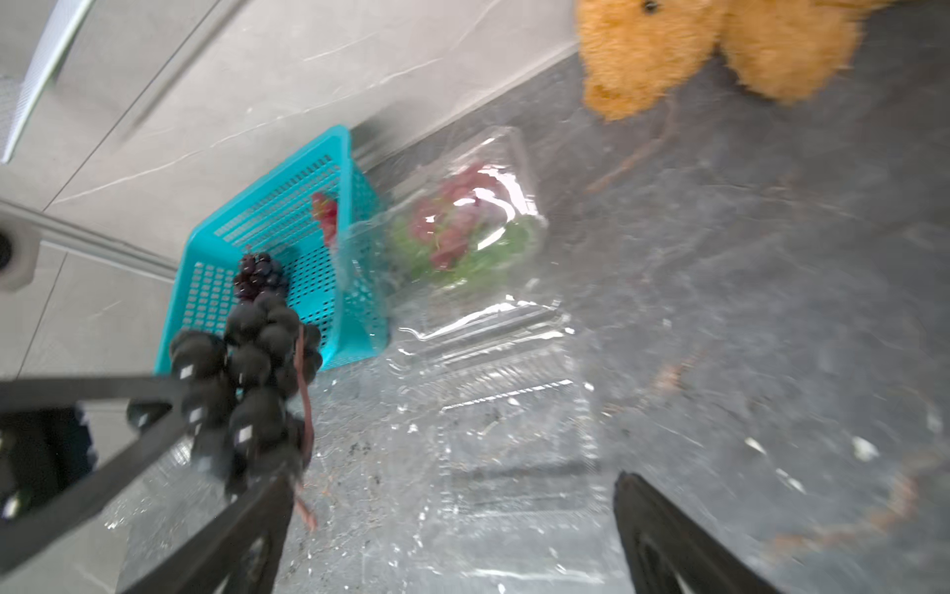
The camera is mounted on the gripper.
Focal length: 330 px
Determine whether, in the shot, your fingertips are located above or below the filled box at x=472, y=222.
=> below
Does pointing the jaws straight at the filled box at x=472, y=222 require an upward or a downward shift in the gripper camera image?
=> up
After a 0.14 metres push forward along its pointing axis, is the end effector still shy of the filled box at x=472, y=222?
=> yes
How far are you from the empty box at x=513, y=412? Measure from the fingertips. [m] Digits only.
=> 0.21
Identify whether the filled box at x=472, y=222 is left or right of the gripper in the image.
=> right
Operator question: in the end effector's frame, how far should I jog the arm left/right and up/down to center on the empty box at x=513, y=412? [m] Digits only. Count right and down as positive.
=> 0.05, 0.13
